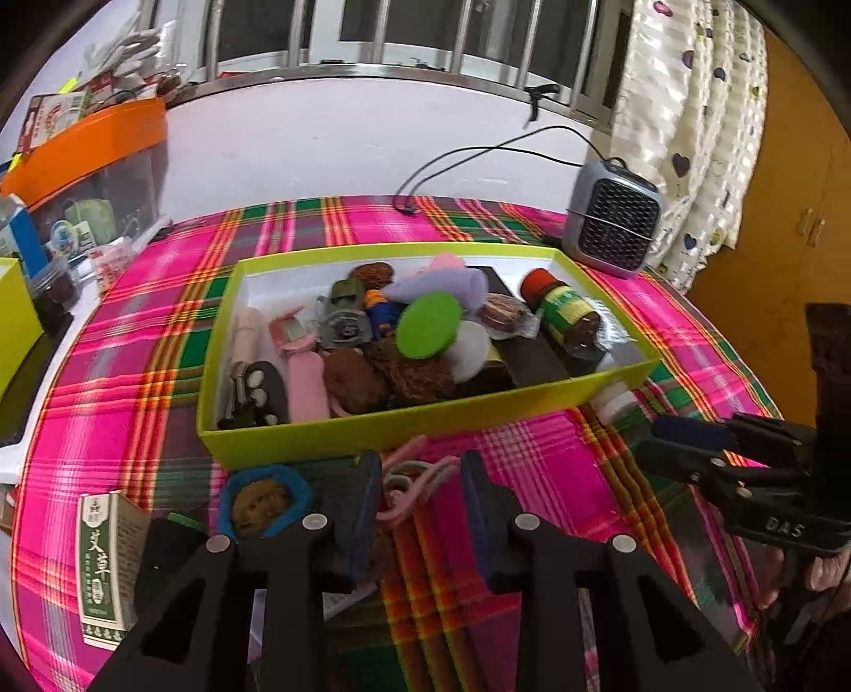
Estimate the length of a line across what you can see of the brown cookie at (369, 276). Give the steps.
Real span ~ 3.3 cm
Edge pixels: (349, 276), (393, 276)
Span in pixels = 393 - 349 = 44 px
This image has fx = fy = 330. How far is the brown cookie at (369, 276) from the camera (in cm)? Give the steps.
Depth = focal length * real span / span in pixels = 330 * 3.3 / 44 = 24.8 cm
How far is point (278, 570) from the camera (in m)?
0.06
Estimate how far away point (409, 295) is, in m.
0.18
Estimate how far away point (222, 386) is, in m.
0.15
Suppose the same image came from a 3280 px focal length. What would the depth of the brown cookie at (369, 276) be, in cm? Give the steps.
Depth = focal length * real span / span in pixels = 3280 * 3.3 / 44 = 246.0 cm
